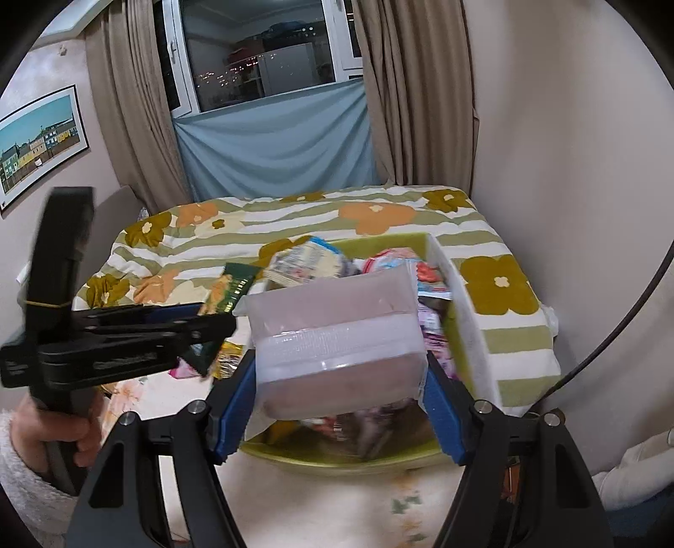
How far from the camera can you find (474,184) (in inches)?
48.32

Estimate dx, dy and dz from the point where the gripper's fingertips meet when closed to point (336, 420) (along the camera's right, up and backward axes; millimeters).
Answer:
(-1, -86, -83)

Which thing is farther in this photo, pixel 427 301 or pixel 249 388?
pixel 427 301

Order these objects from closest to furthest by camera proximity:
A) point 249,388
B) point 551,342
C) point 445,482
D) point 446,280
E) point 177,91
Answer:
point 249,388 < point 445,482 < point 446,280 < point 551,342 < point 177,91

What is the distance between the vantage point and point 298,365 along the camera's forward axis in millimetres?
94

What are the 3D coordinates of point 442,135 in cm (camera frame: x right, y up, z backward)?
(56.5, 81.1, -113.1)

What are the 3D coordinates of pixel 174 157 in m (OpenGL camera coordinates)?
(-0.999, 0.791, -1.208)

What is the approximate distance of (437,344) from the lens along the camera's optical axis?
246 millimetres

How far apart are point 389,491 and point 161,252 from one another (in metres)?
1.292

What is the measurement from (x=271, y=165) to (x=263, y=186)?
5.93 inches

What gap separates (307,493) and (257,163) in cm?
155.6

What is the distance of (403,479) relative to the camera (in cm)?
22.6

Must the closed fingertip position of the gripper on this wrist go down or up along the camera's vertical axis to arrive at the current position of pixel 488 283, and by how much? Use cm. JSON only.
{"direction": "up", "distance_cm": 4.4}

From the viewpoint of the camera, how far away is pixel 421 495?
8.10 inches

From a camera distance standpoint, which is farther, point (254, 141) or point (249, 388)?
point (254, 141)

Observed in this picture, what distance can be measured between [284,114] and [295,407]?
149.7cm

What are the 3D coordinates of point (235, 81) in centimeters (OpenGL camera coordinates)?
(-60.8, 122.8, -108.9)

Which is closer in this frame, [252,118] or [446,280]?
[446,280]

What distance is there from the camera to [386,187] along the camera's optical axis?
1203mm

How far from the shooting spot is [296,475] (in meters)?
0.257

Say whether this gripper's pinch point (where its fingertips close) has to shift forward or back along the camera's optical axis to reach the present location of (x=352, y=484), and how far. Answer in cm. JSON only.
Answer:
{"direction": "forward", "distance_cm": 10.7}

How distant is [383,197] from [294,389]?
43.85 inches

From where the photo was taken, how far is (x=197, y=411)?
0.067 m

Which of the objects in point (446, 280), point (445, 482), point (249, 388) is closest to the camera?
point (249, 388)

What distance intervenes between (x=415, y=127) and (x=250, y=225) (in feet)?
3.187

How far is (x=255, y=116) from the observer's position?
117.3 centimetres

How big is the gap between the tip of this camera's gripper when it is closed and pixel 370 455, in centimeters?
14.7
